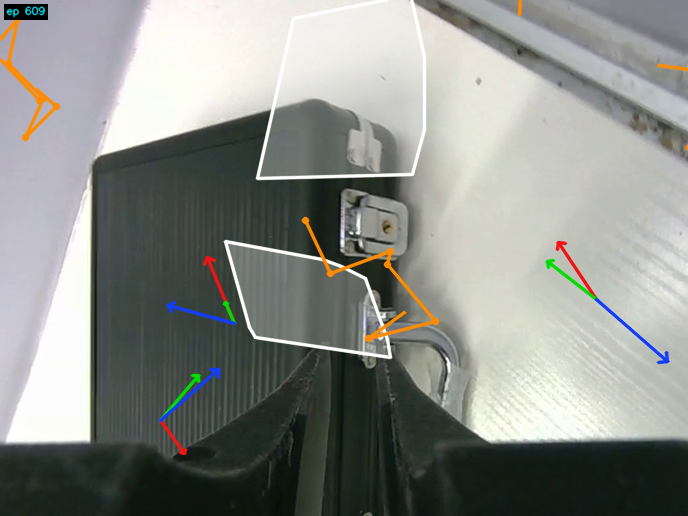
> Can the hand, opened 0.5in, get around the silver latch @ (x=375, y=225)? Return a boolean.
false
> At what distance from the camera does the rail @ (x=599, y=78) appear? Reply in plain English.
It's about 8.1in away.
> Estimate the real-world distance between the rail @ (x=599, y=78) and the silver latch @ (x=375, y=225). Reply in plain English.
Roughly 4.4in in a straight line.
